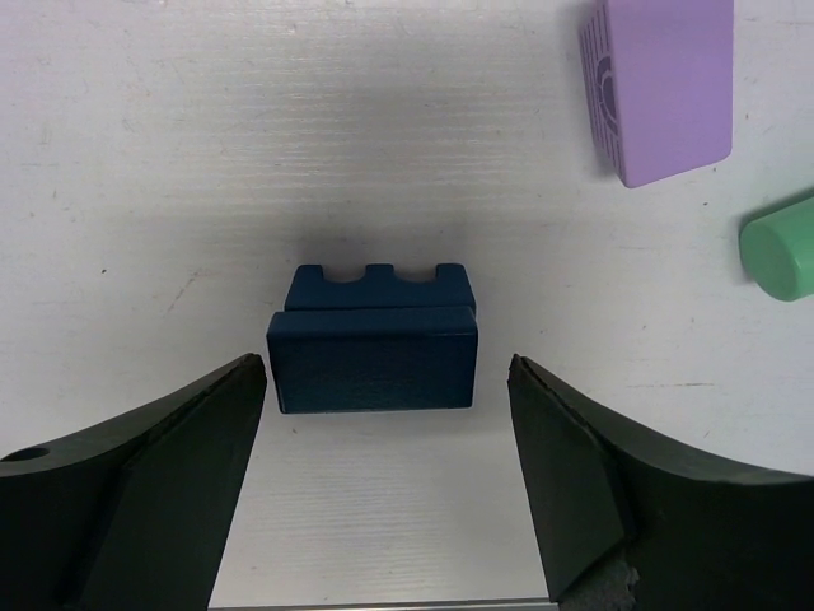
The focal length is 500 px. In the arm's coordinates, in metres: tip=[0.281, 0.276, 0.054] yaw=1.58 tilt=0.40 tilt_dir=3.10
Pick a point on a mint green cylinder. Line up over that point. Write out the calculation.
Mint green cylinder: at (779, 241)
Spot straight below the gripper: (386, 368)
Offset right in the image ≈ 0.125 m
Offset up in the image ≈ 0.032 m
Image right, in the arm's axes = (cos(yaw), sin(yaw)) = (cos(1.58), sin(1.58)) = (-0.009, 1.000)
Image up, in the arm's axes = (-sin(yaw), cos(yaw)) = (-1.000, -0.009)
Move = offset right × image right + offset up × image up = 0.125 × (-0.009, 1.000) + 0.032 × (-1.000, -0.009) = (-0.033, 0.125) m
New position = tip + move = (0.281, 0.276) + (-0.033, 0.125) = (0.248, 0.401) m
Distance to move = √((-0.033)² + 0.125²) = 0.129 m
Lined up to begin with (within 0.02 m)? 0.129 ≥ 0.02, so no
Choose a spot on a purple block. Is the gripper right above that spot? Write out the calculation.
Purple block: at (656, 56)
Spot straight below the gripper: (386, 368)
Offset right in the image ≈ 0.069 m
Offset up in the image ≈ 0.084 m
Image right, in the arm's axes = (cos(yaw), sin(yaw)) = (cos(1.58), sin(1.58)) = (-0.009, 1.000)
Image up, in the arm's axes = (-sin(yaw), cos(yaw)) = (-1.000, -0.009)
Move = offset right × image right + offset up × image up = 0.069 × (-0.009, 1.000) + 0.084 × (-1.000, -0.009) = (-0.085, 0.068) m
New position = tip + move = (0.281, 0.276) + (-0.085, 0.068) = (0.196, 0.344) m
Distance to move = √((-0.085)² + 0.068²) = 0.109 m
Lined up (within 0.02 m)? 0.109 ≥ 0.02, so no
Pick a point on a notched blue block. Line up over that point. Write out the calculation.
Notched blue block: at (374, 343)
Spot straight below the gripper: (386, 368)
Offset right in the image ≈ -0.004 m
Offset up in the image ≈ 0.010 m
Image right, in the arm's axes = (cos(yaw), sin(yaw)) = (cos(1.58), sin(1.58)) = (-0.009, 1.000)
Image up, in the arm's axes = (-sin(yaw), cos(yaw)) = (-1.000, -0.009)
Move = offset right × image right + offset up × image up = -0.004 × (-0.009, 1.000) + 0.010 × (-1.000, -0.009) = (-0.010, -0.004) m
New position = tip + move = (0.281, 0.276) + (-0.010, -0.004) = (0.271, 0.272) m
Distance to move = √((-0.010)² + (-0.004)²) = 0.011 m
Lined up to begin with (within 0.02 m)? 0.011 < 0.02, so yes
